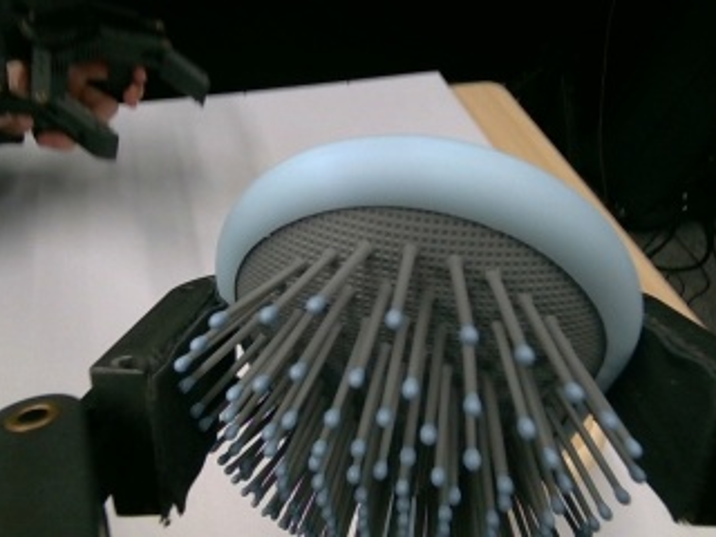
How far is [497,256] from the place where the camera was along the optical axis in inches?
2.66

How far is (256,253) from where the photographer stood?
76mm

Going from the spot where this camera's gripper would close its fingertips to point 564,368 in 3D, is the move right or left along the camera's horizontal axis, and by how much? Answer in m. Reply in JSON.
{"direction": "right", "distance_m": 0.018}

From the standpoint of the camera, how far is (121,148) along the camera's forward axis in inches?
18.97

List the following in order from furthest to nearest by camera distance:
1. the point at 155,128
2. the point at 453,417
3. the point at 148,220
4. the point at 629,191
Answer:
the point at 629,191
the point at 155,128
the point at 148,220
the point at 453,417

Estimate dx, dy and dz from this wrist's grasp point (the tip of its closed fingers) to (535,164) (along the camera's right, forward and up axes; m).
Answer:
(0.201, 0.461, 0.129)

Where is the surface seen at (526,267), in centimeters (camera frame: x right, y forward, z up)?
(2.4, 6.8, 0.0)

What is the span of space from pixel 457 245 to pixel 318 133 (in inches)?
19.20

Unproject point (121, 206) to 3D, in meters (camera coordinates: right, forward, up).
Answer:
(-0.214, 0.438, 0.056)

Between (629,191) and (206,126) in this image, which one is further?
(629,191)

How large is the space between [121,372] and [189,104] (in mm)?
530

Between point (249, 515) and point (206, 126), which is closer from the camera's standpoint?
point (249, 515)

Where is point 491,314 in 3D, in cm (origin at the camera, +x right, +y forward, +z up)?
(1.9, 6.8, -0.6)

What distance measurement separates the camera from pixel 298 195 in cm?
6.8

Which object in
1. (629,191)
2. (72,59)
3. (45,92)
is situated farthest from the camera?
(629,191)

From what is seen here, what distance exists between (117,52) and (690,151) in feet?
4.455

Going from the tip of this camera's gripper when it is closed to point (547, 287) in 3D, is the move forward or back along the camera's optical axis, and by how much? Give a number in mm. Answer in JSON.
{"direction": "back", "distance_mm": 43}

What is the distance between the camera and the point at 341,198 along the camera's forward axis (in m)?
0.067

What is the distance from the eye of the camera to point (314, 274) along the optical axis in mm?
68

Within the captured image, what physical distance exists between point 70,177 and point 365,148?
475mm

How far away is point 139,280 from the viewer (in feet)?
1.295

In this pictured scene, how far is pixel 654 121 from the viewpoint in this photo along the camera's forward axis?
1.292m

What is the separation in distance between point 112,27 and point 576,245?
0.392 meters

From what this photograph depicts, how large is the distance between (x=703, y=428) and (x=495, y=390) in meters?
0.028

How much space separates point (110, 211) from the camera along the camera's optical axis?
43.3cm

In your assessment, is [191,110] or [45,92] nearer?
[45,92]

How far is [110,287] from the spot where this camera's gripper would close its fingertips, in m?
0.345
